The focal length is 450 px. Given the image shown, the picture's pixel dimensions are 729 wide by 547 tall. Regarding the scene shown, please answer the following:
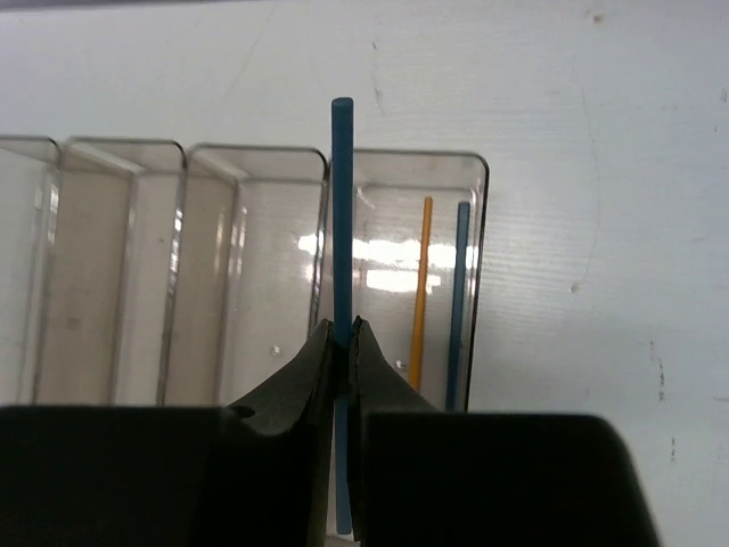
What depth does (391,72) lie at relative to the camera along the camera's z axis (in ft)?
0.907

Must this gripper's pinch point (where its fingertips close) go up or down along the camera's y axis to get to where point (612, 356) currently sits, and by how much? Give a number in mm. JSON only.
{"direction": "down", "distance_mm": 26}

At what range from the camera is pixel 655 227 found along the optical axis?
0.808 ft

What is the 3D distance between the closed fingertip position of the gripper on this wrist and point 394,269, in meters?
0.128

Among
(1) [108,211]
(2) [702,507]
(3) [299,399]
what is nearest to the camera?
(3) [299,399]

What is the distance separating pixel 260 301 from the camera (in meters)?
0.289

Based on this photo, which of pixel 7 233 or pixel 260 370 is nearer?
pixel 260 370

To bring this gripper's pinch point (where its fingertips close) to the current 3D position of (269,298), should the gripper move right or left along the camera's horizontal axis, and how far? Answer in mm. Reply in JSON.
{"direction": "left", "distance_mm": 55}

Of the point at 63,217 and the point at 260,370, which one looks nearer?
the point at 260,370

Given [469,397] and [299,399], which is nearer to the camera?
[299,399]

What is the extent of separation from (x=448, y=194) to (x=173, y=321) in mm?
199

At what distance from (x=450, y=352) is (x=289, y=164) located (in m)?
0.144

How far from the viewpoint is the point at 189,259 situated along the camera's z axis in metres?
0.297

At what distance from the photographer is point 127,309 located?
308mm

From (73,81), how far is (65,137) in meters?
0.041

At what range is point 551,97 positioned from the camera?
0.846 ft

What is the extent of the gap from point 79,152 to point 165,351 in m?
0.135

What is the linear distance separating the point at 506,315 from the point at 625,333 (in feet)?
0.215

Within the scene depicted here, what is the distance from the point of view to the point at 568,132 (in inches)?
10.08

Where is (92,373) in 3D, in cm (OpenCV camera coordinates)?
(-19.2, 6.5, 31.1)

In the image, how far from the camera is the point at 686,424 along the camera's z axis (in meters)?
0.241

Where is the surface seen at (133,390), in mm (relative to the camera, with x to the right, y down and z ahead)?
(-159, 76, 304)

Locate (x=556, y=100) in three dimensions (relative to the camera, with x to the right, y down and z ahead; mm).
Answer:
(111, -104, 258)

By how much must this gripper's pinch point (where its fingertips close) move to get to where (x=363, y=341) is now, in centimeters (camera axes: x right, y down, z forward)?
(0.6, 0.0, -3.0)

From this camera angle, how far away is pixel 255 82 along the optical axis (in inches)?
11.55

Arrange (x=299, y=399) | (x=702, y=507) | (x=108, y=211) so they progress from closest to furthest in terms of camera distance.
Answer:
(x=299, y=399) < (x=702, y=507) < (x=108, y=211)

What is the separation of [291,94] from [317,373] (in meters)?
0.241
